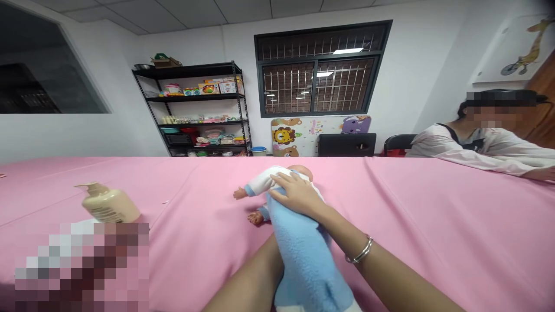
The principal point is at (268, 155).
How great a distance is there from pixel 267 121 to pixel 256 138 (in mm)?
429

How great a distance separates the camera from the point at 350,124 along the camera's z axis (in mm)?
2341

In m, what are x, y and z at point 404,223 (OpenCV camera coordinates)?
(0.341, 0.227, 0.347)

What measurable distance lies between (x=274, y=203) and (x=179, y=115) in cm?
283.2

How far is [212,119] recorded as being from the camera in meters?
2.15

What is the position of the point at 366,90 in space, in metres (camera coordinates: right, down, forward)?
(1.491, -1.317, 2.098)

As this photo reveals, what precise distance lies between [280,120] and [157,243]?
7.163 ft

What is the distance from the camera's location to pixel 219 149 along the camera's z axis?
246.3 centimetres

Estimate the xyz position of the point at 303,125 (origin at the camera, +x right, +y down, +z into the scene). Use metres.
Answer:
(0.586, -0.667, 2.281)

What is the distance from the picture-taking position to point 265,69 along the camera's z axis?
2011 mm

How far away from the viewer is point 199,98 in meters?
2.02

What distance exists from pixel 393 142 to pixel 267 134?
1576 millimetres

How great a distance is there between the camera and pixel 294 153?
2396mm

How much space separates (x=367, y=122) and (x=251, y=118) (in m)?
1.95

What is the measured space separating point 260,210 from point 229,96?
213.9 centimetres

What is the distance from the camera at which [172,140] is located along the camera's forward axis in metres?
2.53

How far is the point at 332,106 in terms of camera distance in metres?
2.53

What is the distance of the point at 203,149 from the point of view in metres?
2.64

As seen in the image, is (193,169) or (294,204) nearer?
(294,204)
